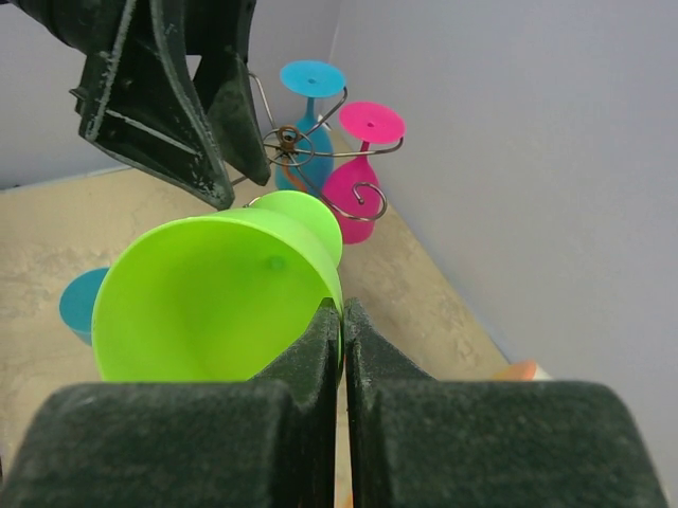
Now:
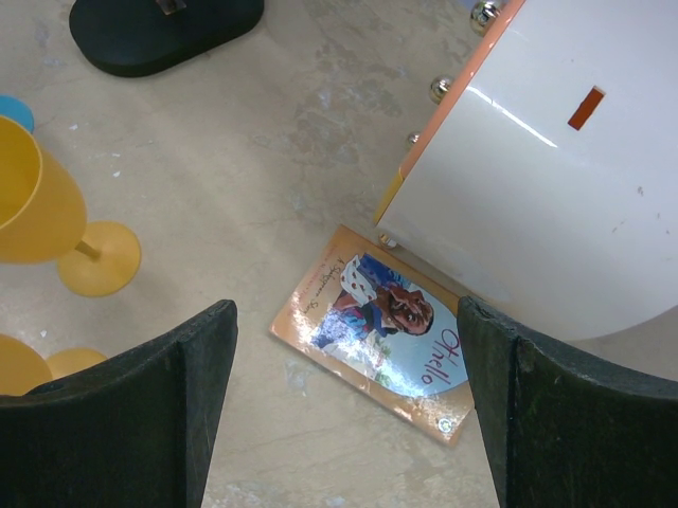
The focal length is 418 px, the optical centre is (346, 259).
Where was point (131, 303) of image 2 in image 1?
out of view
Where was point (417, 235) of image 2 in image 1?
out of view
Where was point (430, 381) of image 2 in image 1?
out of view
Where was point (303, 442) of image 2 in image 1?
out of view
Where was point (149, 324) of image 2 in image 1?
out of view
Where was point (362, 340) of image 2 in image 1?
out of view
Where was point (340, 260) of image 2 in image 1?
out of view
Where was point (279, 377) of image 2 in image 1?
out of view
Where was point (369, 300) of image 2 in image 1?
out of view
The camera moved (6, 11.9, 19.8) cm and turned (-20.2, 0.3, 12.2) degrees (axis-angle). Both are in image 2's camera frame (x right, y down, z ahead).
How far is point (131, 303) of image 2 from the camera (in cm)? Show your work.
Match in image 1: out of view, so can't triangulate
Estimated depth ≈ 38.5 cm
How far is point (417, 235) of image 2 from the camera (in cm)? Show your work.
Match in image 1: out of view, so can't triangulate
Estimated depth ≈ 30.1 cm
